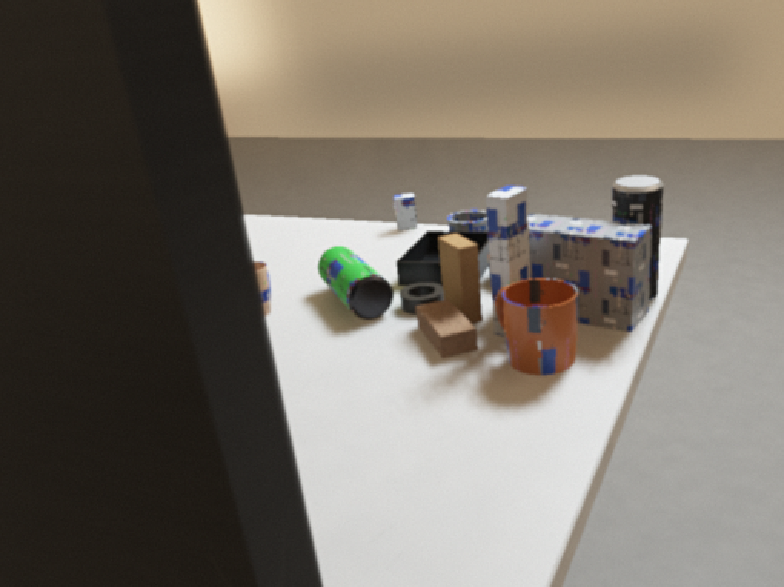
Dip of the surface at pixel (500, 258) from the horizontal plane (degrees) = 90
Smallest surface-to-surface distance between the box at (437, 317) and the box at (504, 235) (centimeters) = 2.9
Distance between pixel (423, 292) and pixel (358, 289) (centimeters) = 9.1
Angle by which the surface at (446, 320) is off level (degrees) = 0
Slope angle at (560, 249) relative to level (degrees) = 90
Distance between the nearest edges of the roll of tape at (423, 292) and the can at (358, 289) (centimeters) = 1.0
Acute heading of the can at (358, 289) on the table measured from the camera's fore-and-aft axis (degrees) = 19
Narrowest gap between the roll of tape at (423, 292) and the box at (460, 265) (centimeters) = 0.8
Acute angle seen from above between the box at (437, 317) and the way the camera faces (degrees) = 12
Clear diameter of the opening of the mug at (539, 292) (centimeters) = 6.7
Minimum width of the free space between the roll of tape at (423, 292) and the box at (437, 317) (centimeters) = 2.6
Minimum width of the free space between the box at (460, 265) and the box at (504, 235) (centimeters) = 3.0
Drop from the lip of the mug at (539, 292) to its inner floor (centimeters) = 6.8
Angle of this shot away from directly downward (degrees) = 68
